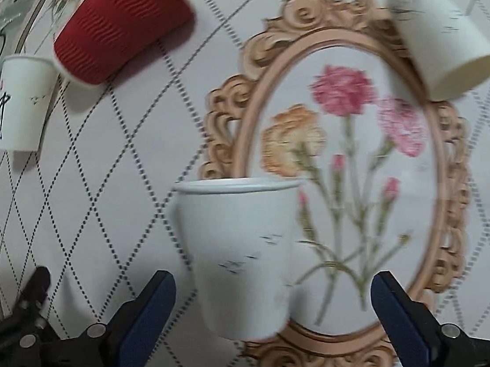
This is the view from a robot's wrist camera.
Determine the physical width of the white paper cup at (242, 253).
Roughly 2.2 in
The white paper cup at (242, 253) is how far from the plain white cup at (442, 37)?
Roughly 7.4 in
Find the distance between the plain white cup at (442, 37) and the camera.
Roughly 5.3 in
